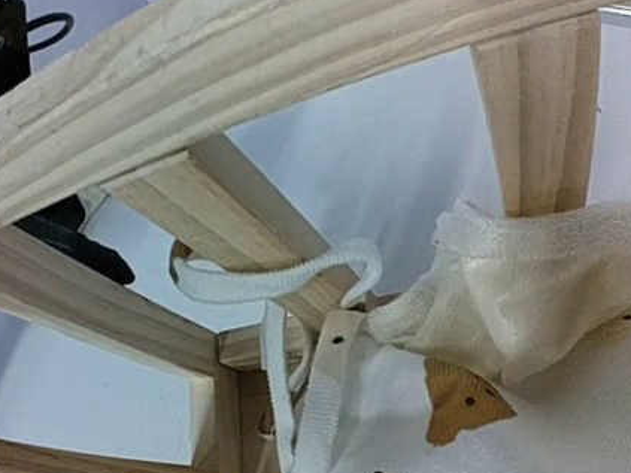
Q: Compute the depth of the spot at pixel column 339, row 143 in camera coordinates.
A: Close to 43.9 centimeters.
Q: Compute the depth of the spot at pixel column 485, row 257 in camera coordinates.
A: Close to 14.1 centimeters.
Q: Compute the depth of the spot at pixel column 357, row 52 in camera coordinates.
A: Close to 8.2 centimeters.
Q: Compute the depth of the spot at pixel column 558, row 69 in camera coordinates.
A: Close to 8.9 centimeters.
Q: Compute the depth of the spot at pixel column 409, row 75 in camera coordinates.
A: Close to 44.3 centimeters.
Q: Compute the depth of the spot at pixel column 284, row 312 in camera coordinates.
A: Close to 19.4 centimeters.
